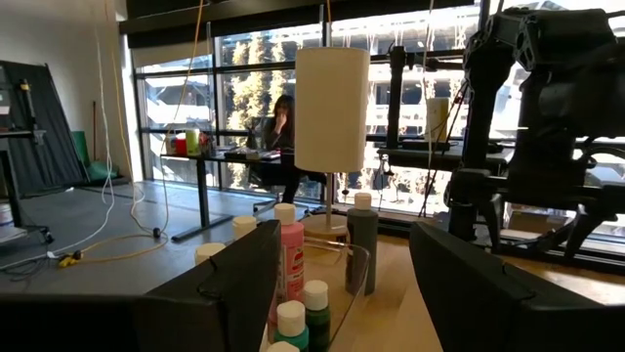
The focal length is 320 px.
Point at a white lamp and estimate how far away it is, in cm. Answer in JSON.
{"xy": [330, 67], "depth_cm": 60.8}
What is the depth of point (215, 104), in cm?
400.5
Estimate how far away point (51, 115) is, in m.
3.85
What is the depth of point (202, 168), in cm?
283.7
